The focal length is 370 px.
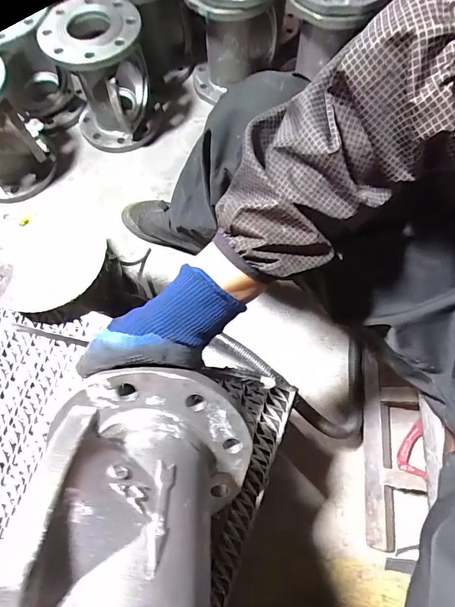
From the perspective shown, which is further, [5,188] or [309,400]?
[5,188]

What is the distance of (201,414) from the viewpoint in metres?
0.344

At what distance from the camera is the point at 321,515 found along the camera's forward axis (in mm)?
595

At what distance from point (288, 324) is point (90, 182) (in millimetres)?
544

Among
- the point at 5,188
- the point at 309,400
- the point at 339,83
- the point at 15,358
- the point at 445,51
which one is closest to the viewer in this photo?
the point at 445,51

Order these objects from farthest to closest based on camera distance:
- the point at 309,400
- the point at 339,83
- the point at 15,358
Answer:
the point at 309,400
the point at 15,358
the point at 339,83

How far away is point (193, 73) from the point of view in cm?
92.1

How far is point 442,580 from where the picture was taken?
28.7cm

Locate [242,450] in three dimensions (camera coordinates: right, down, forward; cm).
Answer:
(1.5, 14.2, 36.4)

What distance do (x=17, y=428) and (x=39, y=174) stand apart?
1.947 ft

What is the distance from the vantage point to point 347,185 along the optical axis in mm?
250

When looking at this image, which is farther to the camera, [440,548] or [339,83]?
[440,548]

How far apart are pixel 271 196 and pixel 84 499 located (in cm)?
23.1

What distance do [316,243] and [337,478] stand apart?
482 mm

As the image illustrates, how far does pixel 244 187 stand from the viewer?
29.1 cm

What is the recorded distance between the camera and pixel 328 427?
548mm

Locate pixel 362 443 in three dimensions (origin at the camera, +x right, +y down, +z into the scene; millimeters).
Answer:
(223, 233, 630)

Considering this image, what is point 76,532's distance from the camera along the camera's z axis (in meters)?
0.218

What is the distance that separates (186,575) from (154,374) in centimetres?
14.6

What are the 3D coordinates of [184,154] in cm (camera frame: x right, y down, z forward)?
(-10.2, -35.3, 88.3)

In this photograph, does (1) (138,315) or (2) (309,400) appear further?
(2) (309,400)

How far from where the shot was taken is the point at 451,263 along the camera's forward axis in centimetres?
32.8

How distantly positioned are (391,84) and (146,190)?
0.705m
